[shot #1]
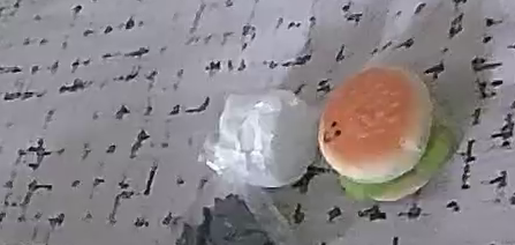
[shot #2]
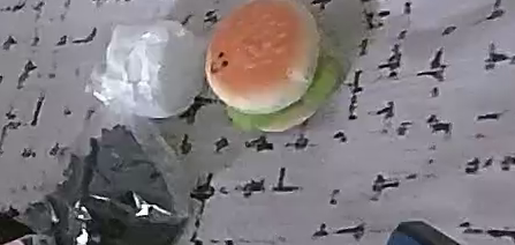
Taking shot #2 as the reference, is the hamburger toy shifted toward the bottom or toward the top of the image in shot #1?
Toward the bottom
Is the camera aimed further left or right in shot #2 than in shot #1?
Right
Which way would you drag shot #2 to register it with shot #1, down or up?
Down
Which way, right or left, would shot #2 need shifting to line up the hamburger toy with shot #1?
Right
